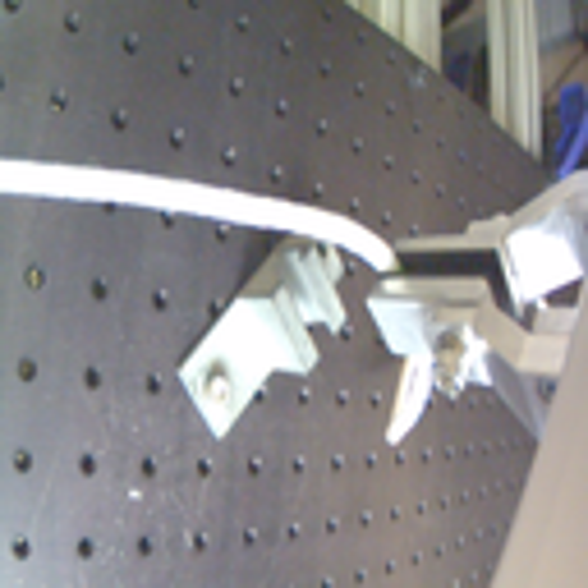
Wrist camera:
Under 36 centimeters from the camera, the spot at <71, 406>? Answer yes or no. yes
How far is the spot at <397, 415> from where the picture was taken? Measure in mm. 265 millimeters
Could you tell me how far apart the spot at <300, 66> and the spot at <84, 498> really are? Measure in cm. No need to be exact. 17 centimeters
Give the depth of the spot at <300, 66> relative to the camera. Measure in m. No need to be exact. 0.23 meters
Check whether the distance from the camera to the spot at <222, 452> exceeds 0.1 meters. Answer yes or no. yes
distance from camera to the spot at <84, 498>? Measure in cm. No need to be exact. 17 centimeters
